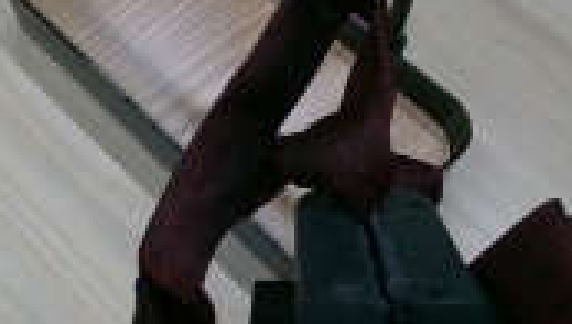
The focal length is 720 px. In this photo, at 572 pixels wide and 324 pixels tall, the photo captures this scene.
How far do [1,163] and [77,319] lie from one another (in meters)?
0.077

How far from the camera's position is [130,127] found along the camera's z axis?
0.999ft

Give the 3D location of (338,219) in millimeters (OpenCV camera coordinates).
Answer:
(8, 9, 104)

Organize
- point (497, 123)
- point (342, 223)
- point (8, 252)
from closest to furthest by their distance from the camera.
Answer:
1. point (342, 223)
2. point (8, 252)
3. point (497, 123)

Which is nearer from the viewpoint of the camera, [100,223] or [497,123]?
[100,223]

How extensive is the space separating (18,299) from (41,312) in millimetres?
11

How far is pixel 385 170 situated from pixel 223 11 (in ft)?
0.785

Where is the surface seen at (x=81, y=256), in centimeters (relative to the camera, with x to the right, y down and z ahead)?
(-8.1, 3.8, 28.4)

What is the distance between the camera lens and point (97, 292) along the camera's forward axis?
10.95 inches

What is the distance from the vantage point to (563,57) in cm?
34.7

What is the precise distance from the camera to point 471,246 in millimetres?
297

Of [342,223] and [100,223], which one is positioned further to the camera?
[100,223]

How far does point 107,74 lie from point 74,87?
0.057 feet

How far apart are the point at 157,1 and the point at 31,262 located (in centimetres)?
13.1

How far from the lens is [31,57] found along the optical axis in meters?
0.327

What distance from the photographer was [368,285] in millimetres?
82

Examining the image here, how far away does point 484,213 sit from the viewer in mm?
305

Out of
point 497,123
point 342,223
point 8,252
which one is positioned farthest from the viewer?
point 497,123

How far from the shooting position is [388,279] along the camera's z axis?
8.3 cm

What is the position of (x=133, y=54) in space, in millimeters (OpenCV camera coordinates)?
(-67, -47, 321)

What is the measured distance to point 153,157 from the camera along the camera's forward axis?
306 millimetres

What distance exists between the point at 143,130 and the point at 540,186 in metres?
0.172
